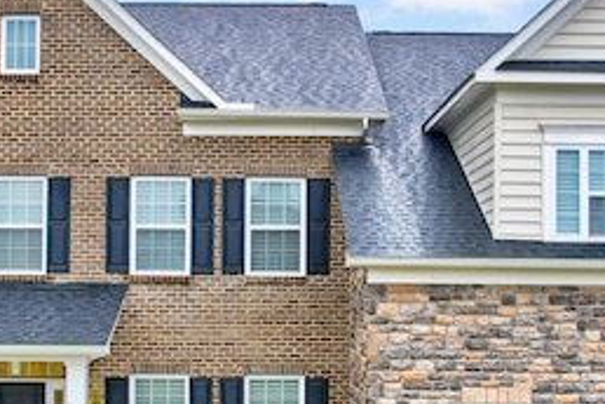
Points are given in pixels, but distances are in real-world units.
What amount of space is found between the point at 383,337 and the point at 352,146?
3724 mm

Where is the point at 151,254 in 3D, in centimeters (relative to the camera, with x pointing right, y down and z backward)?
(-237, 83, -1331)

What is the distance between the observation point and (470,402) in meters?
10.9

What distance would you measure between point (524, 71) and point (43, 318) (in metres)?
7.45

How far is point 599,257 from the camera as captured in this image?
439 inches

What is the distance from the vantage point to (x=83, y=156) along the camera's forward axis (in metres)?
13.4

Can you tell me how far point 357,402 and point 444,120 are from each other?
4.70 m

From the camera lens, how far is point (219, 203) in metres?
13.4

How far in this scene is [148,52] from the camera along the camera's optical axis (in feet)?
44.2

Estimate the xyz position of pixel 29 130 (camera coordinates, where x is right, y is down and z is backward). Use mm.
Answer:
(-4264, -1100, -13386)

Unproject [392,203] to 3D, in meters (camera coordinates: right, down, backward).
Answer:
(1.27, 0.04, -12.30)

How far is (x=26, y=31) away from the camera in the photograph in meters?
13.5

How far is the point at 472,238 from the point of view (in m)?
11.6

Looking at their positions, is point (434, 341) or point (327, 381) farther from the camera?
point (327, 381)

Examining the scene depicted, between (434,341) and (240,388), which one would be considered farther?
(240,388)

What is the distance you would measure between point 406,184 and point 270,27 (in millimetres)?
5296

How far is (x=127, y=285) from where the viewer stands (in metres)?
13.1

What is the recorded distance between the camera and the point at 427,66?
16696mm

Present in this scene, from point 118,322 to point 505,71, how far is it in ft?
21.9

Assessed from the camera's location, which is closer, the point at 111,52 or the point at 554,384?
the point at 554,384

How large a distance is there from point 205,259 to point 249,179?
4.66 ft
